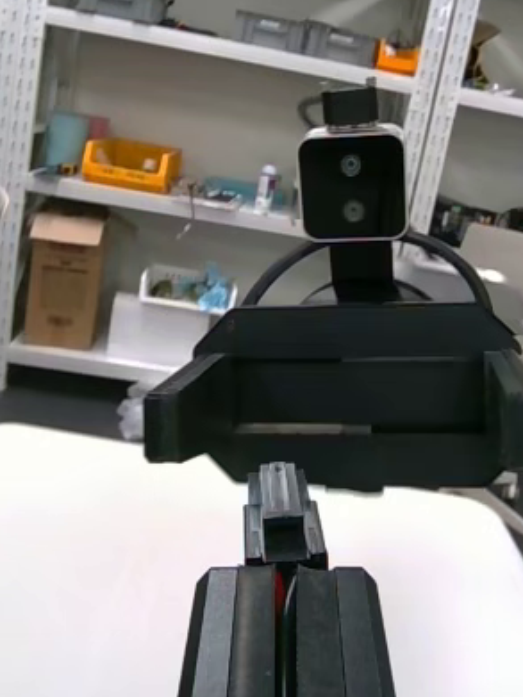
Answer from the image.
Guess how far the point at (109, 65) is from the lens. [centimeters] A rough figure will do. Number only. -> 264
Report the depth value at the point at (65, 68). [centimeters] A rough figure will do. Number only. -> 258
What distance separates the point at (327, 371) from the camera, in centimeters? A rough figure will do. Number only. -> 26
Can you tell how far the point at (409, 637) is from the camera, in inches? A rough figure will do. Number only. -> 29
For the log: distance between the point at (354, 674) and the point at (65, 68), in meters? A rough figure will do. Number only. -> 2.82
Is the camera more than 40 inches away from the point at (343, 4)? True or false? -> true
